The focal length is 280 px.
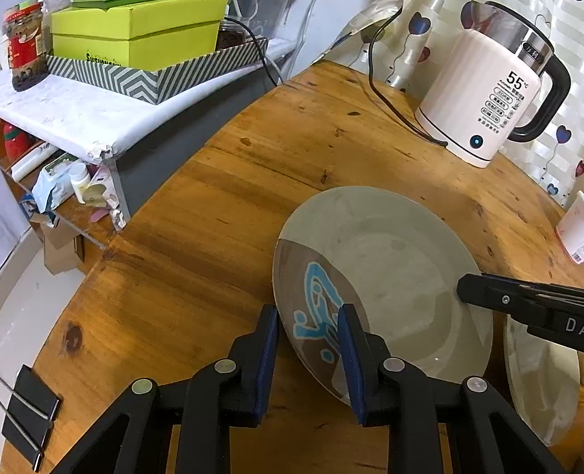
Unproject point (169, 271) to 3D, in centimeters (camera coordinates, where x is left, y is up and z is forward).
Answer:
(6.6, -1.8, 13.8)

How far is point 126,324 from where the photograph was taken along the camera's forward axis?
11.5 cm

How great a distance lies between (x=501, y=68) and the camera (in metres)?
0.22

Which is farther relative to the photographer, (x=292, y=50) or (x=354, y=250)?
(x=292, y=50)

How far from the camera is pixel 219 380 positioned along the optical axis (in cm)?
7.0

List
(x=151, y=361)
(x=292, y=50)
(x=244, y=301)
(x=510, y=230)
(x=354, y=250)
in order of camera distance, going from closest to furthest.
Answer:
(x=151, y=361) < (x=244, y=301) < (x=354, y=250) < (x=510, y=230) < (x=292, y=50)

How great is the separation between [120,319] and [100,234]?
1.322ft

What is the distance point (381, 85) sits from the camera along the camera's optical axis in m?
0.42

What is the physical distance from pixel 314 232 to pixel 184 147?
0.838 ft

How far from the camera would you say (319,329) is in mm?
122

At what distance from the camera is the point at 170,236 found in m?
0.15

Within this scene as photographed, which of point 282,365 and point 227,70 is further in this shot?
point 227,70

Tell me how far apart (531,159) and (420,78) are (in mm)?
316

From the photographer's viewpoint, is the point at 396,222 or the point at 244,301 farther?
the point at 396,222

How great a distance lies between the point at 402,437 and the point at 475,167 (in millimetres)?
396

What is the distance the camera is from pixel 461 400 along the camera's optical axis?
0.06 meters

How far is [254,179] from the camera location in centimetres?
19.3

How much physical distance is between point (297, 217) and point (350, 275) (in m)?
0.04

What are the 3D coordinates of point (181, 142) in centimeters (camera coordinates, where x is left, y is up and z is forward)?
(13.8, 11.8, 31.3)

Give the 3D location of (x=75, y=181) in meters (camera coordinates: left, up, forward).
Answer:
(0.411, 0.106, 0.401)

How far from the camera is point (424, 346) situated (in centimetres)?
13.5

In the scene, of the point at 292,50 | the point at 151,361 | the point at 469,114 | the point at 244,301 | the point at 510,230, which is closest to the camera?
the point at 151,361

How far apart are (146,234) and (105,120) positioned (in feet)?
0.51
